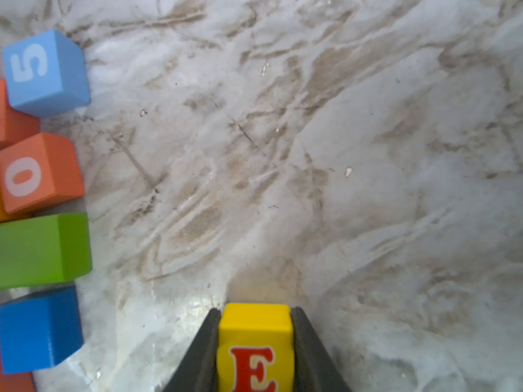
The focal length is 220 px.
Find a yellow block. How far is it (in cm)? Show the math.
Pixel: (255, 349)
Edges: (218, 347), (293, 347)
Span in pixels = 293 − 218 = 75 px
Real span ≈ 2.7 cm
Depth = focal length × real span ÷ span in pixels = 220 × 2.7 ÷ 75 = 7.9 cm
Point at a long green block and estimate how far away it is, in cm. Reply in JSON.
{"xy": [37, 251], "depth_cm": 10.0}
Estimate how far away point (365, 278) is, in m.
0.095
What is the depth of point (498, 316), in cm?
8.8
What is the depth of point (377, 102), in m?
0.097
